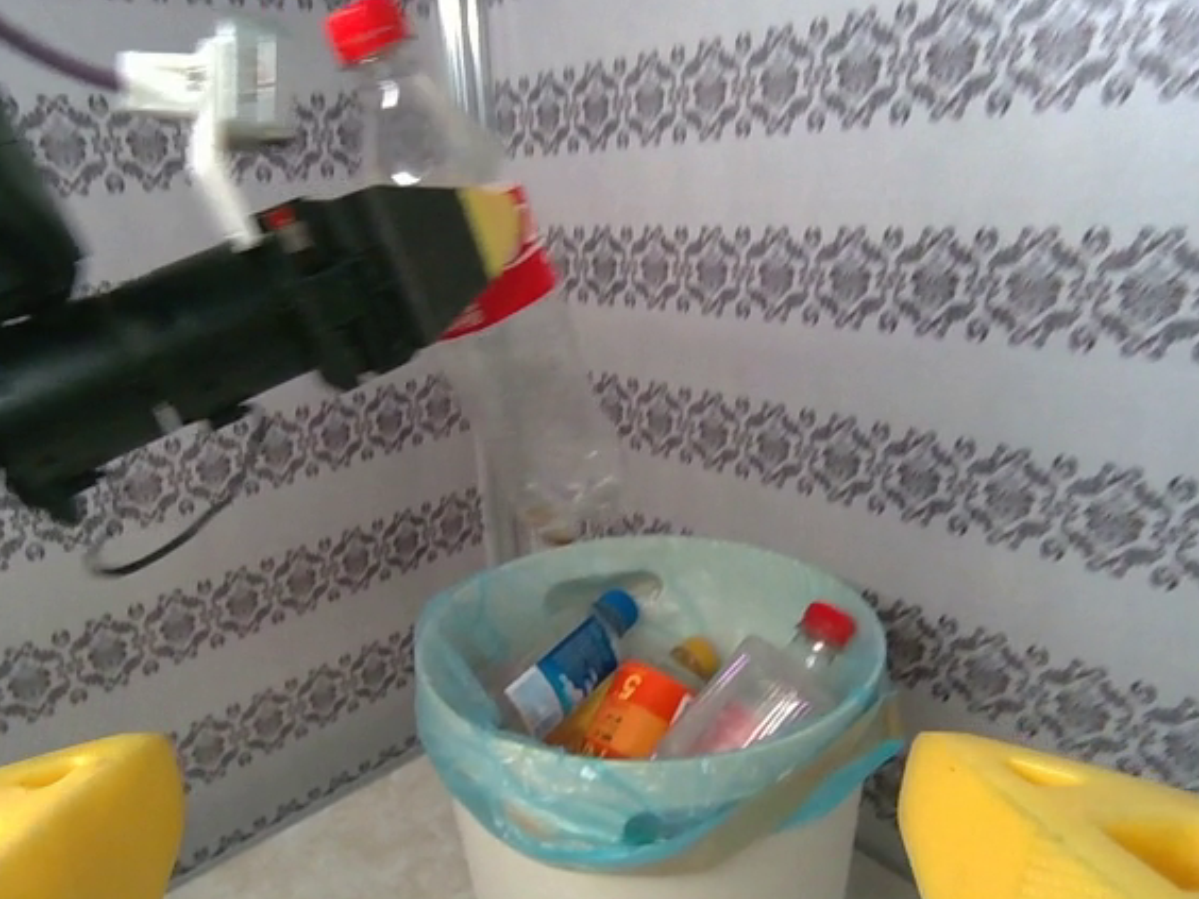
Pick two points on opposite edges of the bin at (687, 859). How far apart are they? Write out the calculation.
Real size ≈ 24.4 cm
Opposite edges: (426, 748), (896, 748)
Apparent size = 896 − 426 = 470 px
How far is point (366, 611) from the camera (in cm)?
87.3
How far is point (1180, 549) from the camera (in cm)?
47.3
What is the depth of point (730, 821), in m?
0.382
